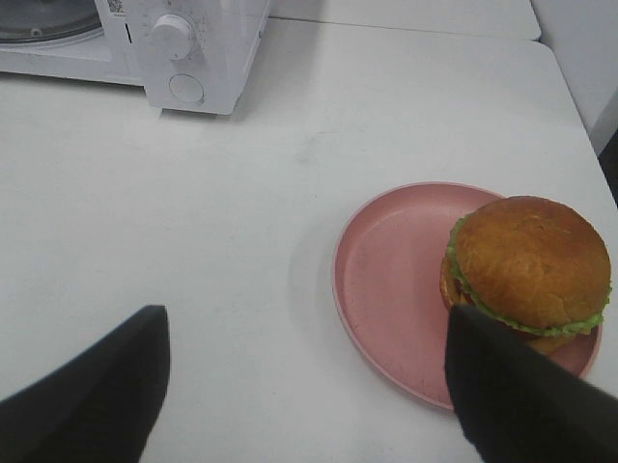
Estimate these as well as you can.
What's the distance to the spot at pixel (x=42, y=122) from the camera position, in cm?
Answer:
52.6 cm
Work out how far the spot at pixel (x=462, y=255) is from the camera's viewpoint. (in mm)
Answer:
341 mm
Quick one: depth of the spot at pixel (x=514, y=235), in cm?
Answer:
31.9 cm
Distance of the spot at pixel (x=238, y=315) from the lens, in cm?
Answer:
38.4 cm
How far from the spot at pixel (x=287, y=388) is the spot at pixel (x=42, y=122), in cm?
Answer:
39.4 cm
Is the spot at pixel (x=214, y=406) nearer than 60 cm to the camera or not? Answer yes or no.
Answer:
yes
